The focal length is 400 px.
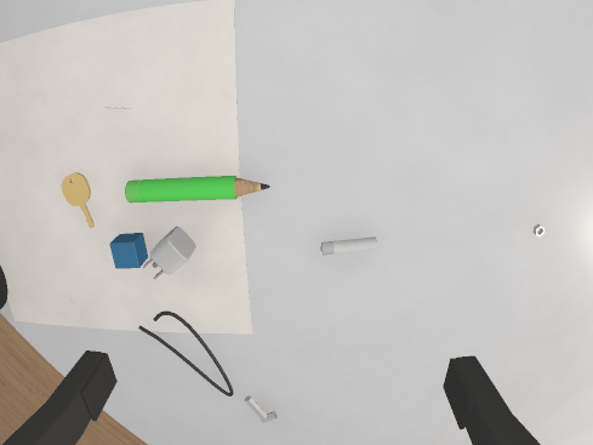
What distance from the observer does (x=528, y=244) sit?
0.318 meters

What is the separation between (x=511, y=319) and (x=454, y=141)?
0.192 meters

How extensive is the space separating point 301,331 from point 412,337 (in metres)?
0.106

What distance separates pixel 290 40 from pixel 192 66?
75 mm

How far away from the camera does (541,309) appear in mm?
342

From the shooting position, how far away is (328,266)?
32.6 cm

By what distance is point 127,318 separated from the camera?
345mm

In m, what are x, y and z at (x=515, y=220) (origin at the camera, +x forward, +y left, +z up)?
(0.311, -0.193, 0.003)

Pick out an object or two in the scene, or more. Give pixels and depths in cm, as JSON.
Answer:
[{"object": "battery", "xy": [348, 245], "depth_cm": 30.9}, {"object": "plug", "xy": [171, 251], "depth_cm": 28.5}, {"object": "nut", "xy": [541, 230], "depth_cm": 31.1}, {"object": "cube", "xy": [129, 250], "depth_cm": 29.7}, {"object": "marker", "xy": [190, 188], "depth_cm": 28.6}, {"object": "hex key", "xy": [260, 411], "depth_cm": 37.4}]

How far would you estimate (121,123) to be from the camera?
28.6 centimetres

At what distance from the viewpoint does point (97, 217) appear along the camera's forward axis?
31.2cm

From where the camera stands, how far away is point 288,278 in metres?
0.329

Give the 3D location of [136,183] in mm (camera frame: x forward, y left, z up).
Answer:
(288, 124, 30)

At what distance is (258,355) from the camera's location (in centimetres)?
35.7
